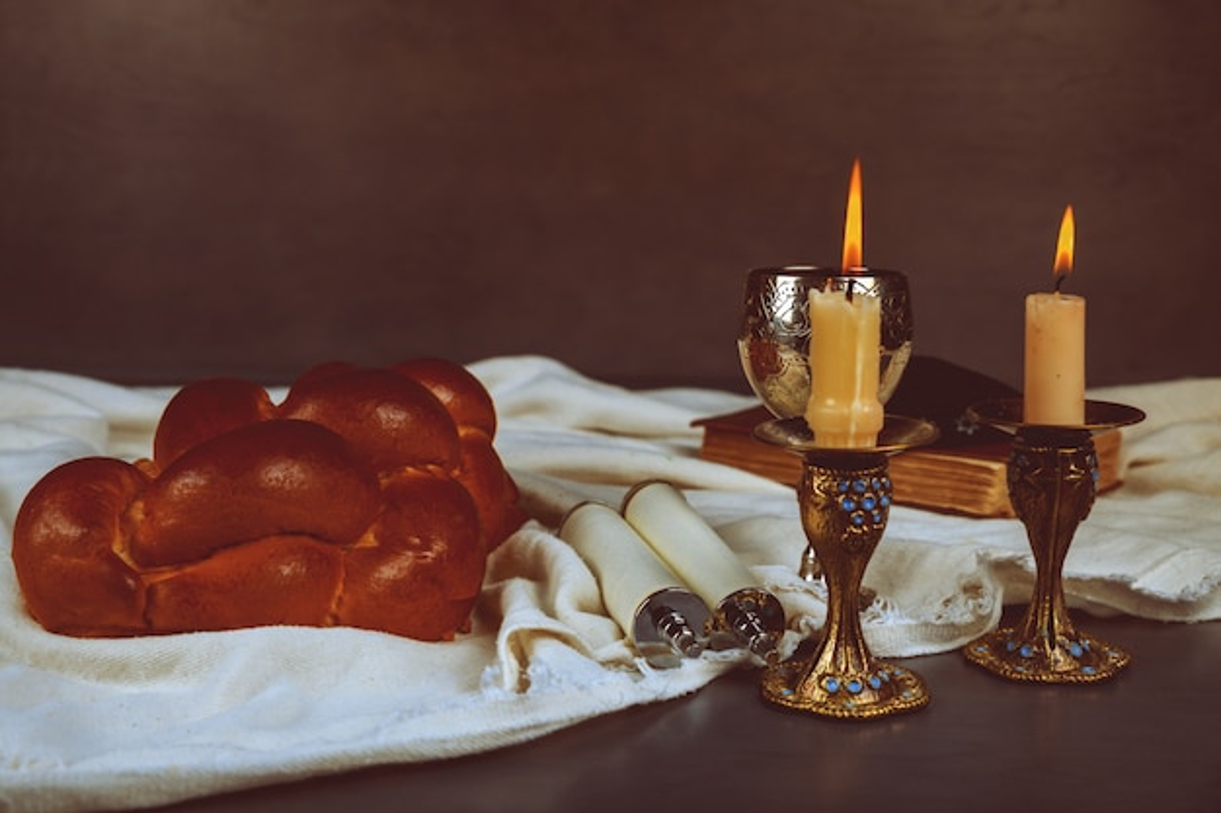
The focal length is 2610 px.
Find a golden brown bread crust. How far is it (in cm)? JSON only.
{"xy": [279, 511], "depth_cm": 100.7}
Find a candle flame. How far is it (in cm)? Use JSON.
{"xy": [853, 225], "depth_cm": 108.0}
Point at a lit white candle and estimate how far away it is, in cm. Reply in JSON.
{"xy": [845, 348], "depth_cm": 93.9}
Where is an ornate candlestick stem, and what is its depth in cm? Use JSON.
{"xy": [843, 560], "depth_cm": 97.5}
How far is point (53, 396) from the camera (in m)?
1.477
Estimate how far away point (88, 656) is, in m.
1.004
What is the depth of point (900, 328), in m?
1.086
